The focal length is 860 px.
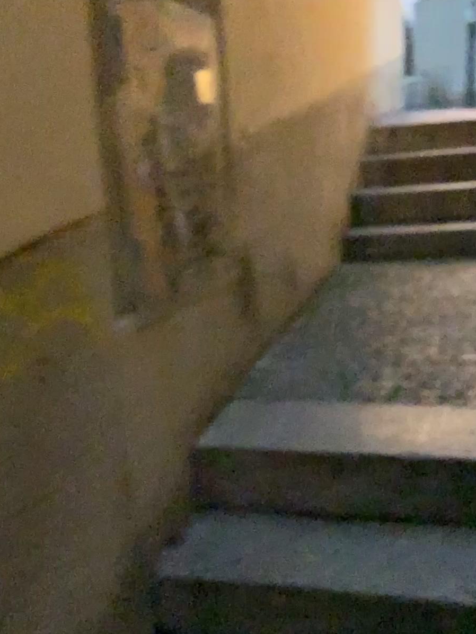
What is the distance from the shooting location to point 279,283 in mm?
3526

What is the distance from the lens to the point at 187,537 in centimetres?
207

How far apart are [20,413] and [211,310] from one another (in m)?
1.23

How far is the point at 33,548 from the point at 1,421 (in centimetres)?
26

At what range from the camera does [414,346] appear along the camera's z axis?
2.93 meters

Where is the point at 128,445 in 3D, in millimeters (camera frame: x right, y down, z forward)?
(-257, 302, 2007)

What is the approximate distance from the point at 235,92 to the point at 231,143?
19cm

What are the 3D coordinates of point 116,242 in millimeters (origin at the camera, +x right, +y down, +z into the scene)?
(-274, -166, 1946)

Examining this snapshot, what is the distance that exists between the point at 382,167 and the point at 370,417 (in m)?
2.95

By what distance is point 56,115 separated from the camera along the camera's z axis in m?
1.67

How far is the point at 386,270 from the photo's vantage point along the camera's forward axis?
4139 millimetres

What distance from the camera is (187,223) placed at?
8.07 feet

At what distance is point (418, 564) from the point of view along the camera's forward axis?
191 cm

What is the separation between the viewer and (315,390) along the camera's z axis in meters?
2.59

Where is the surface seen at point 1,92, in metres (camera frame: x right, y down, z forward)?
(-0.40, -0.38, 1.45)

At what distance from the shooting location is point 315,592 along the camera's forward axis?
184 centimetres

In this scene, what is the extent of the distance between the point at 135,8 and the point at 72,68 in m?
0.40

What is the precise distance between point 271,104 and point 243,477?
185 cm
